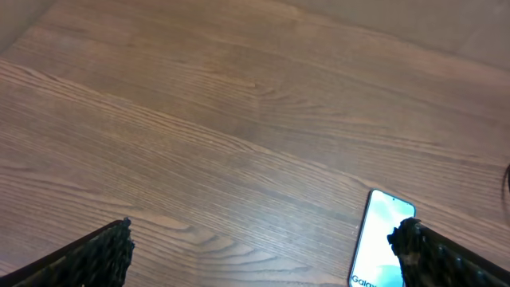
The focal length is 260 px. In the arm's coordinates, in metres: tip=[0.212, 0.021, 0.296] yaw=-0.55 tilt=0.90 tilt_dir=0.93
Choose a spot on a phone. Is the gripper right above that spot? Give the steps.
Phone: at (376, 272)
Going straight down, the gripper lands at: (230, 258)
Offset right in the picture ≈ 0.216 m
Offset up in the picture ≈ -0.017 m
Picture right, in the arm's axes = (cos(yaw), sin(yaw)) = (cos(-0.55), sin(-0.55)) = (0.853, -0.523)
Picture up, in the arm's axes = (-sin(yaw), cos(yaw)) = (0.523, 0.853)
Move = offset right * picture right + offset up * picture up = 0.216 * (0.853, -0.523) + (-0.017) * (0.523, 0.853) = (0.175, -0.127) m
New position = tip + move = (0.212, 0.021) + (0.175, -0.127) = (0.387, -0.106) m
Length of the move = sqrt(0.175^2 + (-0.127)^2) = 0.216 m
Lined up (within 0.02 m)? 0.216 >= 0.02, so no
